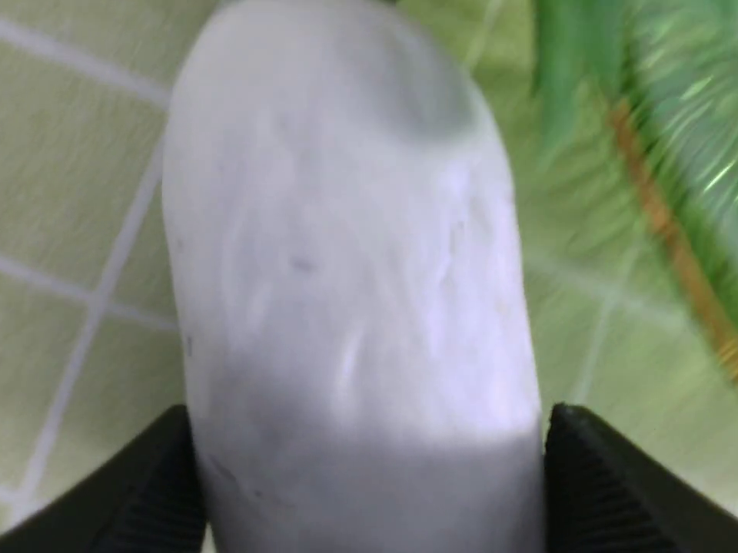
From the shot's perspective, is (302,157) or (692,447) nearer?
(302,157)

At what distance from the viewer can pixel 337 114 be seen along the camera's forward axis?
8.9cm

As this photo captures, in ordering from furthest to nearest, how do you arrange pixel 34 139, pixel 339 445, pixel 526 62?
pixel 526 62
pixel 34 139
pixel 339 445

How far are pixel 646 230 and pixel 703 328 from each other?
0.026 meters

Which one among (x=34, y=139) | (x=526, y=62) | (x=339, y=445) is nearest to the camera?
(x=339, y=445)

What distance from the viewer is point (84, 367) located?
0.126m

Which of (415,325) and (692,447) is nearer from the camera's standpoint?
(415,325)

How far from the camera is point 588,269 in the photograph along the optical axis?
15.1 cm

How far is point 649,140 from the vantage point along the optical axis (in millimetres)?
153

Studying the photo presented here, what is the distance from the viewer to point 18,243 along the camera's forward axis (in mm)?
123

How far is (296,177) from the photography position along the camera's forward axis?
0.088m

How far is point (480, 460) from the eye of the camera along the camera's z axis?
8.9 centimetres

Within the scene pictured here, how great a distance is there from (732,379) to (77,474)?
0.140 m

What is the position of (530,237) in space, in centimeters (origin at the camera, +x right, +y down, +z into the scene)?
(3.4, -0.8, 14.7)

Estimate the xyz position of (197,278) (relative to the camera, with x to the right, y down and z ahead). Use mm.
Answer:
(-23, 0, 92)

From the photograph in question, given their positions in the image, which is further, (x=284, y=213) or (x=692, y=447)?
(x=692, y=447)

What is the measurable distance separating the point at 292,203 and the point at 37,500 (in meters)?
0.079

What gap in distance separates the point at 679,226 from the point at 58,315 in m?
0.130

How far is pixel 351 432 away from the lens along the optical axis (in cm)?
8.5

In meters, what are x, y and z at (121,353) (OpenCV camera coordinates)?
(-0.046, 0.014, 0.128)

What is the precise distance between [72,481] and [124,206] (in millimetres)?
51

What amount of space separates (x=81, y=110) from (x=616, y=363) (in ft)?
0.393

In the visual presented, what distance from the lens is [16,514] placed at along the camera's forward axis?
0.124 metres
